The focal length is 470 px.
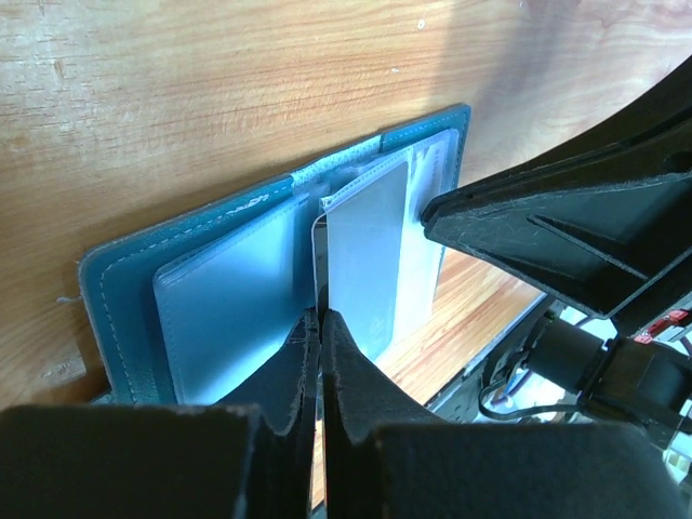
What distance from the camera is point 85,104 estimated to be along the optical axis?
83 millimetres

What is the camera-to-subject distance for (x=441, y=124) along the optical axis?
0.589 ft

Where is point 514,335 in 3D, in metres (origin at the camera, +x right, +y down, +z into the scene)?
(0.158, 0.072, 0.449)

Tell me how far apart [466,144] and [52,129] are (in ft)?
0.55

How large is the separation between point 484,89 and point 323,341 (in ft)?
0.46

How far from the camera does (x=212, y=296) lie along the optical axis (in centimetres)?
11.3

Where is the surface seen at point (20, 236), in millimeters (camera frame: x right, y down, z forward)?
(-61, -4, 84)

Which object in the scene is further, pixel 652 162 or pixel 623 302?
pixel 623 302

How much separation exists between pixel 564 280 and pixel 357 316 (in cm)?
8.6

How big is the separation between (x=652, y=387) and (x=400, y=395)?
414 millimetres

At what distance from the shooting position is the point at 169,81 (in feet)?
0.31

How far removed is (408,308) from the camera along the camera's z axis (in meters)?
0.22

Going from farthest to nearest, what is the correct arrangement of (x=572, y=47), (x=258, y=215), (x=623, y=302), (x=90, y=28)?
1. (x=572, y=47)
2. (x=623, y=302)
3. (x=258, y=215)
4. (x=90, y=28)

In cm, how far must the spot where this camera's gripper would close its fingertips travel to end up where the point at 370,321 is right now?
4.0

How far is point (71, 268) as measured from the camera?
9.4 cm

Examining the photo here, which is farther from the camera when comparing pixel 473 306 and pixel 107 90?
pixel 473 306

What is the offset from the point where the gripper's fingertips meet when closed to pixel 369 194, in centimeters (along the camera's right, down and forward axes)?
(1.6, -4.0, 0.2)

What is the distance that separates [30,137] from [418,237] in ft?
0.47

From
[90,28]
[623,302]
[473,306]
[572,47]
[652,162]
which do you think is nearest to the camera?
[90,28]

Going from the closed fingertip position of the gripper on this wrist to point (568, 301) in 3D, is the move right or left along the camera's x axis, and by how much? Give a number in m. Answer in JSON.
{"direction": "right", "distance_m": 0.095}

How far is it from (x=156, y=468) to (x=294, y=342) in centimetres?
8.1

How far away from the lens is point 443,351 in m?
0.32

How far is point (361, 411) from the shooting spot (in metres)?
0.07

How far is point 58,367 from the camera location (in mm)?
102

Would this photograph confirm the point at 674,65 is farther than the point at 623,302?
Yes

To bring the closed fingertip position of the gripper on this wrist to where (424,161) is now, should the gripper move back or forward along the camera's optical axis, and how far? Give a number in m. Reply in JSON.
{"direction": "forward", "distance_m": 0.025}

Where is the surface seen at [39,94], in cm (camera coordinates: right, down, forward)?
(-5.2, -2.8, 7.7)
